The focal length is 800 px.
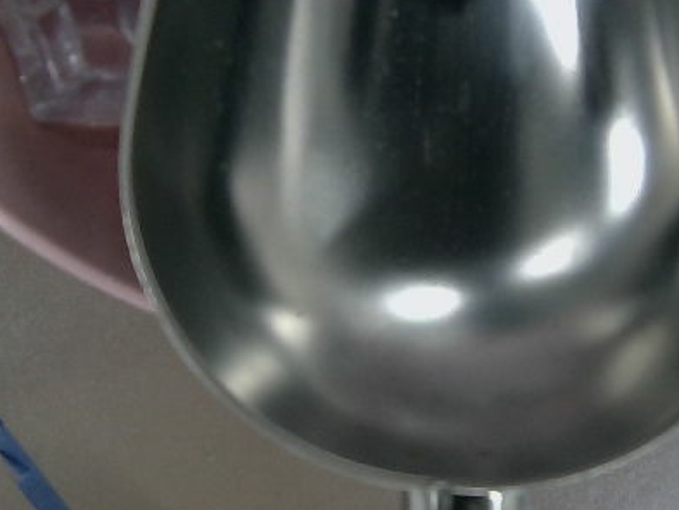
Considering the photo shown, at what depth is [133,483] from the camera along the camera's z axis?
0.279 meters

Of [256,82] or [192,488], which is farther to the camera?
[192,488]

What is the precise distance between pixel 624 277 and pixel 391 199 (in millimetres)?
35

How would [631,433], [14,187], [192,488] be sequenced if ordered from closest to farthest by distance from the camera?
[631,433] < [14,187] < [192,488]

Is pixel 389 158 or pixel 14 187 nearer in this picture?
pixel 389 158

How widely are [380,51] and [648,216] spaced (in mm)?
46

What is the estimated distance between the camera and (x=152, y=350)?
0.256 meters

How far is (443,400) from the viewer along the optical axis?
4.27 inches

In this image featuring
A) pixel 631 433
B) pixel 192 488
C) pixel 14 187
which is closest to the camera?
pixel 631 433

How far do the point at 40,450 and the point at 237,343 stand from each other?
0.189 m

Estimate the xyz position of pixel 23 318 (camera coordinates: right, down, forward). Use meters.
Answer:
(-0.097, 0.020, 0.250)

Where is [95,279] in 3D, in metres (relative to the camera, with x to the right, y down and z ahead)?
(-0.043, 0.004, 0.143)

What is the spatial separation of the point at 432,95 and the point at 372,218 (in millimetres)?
21

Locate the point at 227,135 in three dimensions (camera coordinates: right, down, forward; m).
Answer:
(-0.016, -0.017, 0.118)

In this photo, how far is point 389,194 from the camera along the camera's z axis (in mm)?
116

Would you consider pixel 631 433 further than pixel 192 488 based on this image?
No

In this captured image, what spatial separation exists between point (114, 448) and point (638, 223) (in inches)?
8.25

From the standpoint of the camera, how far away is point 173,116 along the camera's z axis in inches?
4.57

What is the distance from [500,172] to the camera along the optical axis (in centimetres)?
11.5

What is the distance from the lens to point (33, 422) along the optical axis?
26.7 cm

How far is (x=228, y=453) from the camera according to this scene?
0.901 feet

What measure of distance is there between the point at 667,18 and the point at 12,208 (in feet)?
0.357

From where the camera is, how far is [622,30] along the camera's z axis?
11.9 cm
